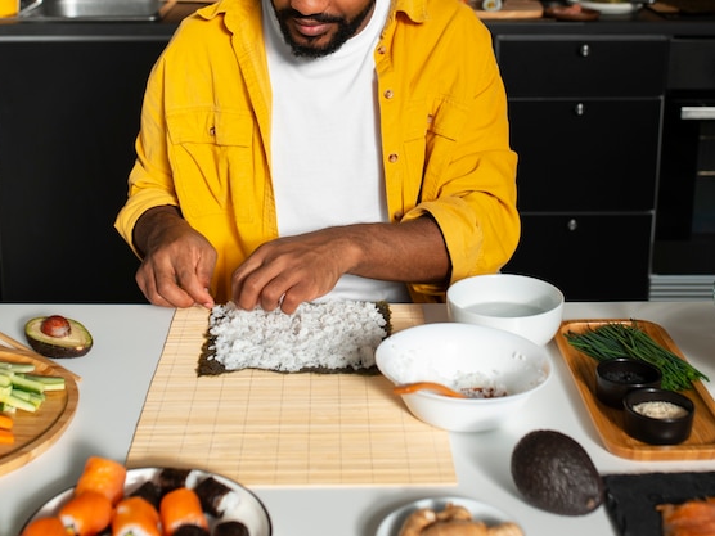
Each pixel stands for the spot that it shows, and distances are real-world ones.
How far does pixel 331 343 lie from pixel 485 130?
63cm

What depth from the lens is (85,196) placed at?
3.26 meters

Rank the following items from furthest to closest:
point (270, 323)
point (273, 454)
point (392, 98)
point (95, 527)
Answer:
point (392, 98) > point (270, 323) > point (273, 454) > point (95, 527)

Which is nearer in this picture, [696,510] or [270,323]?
[696,510]

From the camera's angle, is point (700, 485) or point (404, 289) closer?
point (700, 485)

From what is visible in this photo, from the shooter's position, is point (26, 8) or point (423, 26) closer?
point (423, 26)

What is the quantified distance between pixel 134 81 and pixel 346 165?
1266 millimetres

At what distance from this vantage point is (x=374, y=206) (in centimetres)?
211

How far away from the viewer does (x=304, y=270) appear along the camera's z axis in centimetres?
163

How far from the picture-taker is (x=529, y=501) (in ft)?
4.05

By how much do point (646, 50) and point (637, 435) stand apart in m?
2.01

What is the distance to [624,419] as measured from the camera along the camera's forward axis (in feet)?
4.58

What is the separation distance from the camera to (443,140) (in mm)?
2037

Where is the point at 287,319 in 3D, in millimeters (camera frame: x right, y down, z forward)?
(-105, 77, 1668)

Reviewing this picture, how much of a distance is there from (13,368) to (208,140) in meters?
0.74

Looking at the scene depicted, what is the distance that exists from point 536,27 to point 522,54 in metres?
0.08

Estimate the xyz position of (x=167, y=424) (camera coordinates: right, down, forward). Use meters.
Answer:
(-0.24, 0.20, 1.40)

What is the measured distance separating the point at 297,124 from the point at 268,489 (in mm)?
970

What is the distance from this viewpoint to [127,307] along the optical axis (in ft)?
5.85

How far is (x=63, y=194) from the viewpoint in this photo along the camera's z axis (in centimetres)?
326

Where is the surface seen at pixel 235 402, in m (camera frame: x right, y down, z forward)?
(-0.16, 0.18, 1.46)

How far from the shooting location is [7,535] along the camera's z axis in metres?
1.19

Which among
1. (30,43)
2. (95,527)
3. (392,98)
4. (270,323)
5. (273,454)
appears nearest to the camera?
(95,527)
